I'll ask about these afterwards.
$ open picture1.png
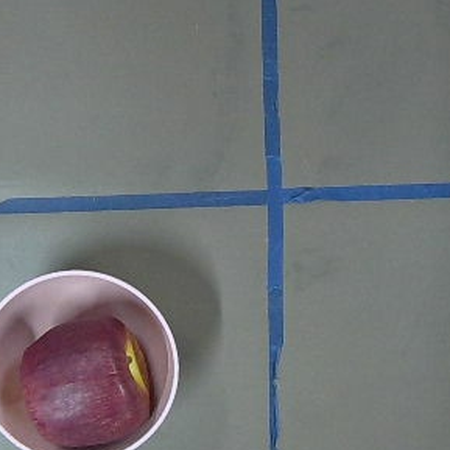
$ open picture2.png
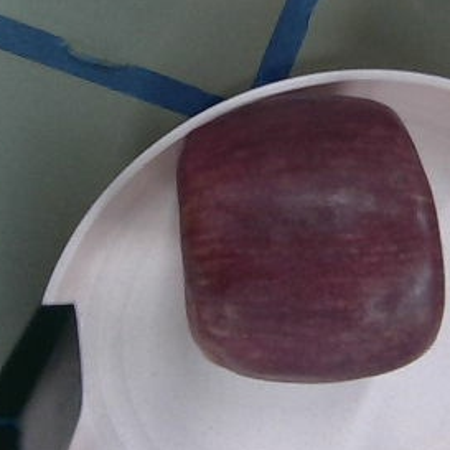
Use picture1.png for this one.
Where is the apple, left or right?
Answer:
left
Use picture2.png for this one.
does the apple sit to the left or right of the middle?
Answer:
right
